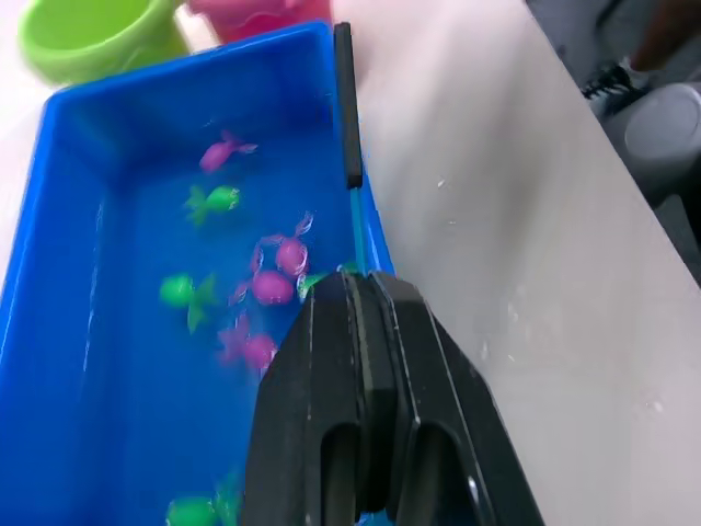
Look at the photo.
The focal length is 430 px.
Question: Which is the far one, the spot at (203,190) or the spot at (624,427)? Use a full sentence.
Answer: In terms of distance to the camera, between the spot at (203,190) and the spot at (624,427) the larger belongs to the spot at (203,190).

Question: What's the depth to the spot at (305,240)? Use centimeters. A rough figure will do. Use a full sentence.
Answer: The photo places the spot at (305,240) at a depth of 26 cm.

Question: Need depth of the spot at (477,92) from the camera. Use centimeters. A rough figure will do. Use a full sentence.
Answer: The scene depth at the spot at (477,92) is 34 cm.

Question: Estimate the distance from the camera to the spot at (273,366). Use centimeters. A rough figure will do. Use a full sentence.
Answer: The spot at (273,366) has a depth from the camera of 7 cm.

